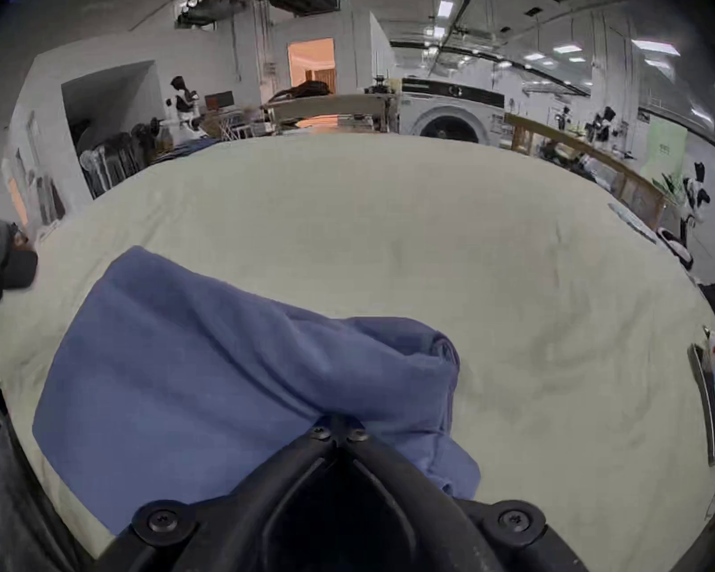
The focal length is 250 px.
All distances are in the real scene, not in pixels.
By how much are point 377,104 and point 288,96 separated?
63.4cm

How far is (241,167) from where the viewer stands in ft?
1.691

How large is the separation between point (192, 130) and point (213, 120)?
3.391 feet

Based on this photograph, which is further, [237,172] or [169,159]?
[169,159]

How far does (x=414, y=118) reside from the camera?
1245 millimetres

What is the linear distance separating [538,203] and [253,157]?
0.684m

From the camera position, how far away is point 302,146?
68.8 centimetres

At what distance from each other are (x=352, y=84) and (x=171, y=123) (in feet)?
13.552

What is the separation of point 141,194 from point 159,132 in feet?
14.191

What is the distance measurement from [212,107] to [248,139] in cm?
469.6

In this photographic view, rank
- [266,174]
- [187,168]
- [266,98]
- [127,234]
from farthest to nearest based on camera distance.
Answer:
1. [266,98]
2. [187,168]
3. [266,174]
4. [127,234]

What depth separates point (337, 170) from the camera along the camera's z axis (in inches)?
17.40

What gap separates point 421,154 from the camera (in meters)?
0.592

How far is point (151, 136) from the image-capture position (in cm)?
282.6

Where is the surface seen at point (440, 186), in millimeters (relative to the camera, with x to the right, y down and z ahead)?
(137, -165, 386)

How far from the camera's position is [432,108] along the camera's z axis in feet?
3.865

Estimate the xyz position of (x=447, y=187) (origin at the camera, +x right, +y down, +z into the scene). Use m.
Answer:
(0.149, -0.162, 0.383)

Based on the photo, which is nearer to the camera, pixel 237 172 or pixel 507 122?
pixel 237 172

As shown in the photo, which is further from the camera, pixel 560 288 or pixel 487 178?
pixel 487 178

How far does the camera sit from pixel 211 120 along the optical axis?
134.20 inches

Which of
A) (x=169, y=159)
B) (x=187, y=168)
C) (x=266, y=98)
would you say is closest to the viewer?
(x=187, y=168)

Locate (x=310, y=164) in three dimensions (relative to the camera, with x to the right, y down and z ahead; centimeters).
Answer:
(-9.4, -25.5, 48.6)

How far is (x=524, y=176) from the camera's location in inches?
21.09
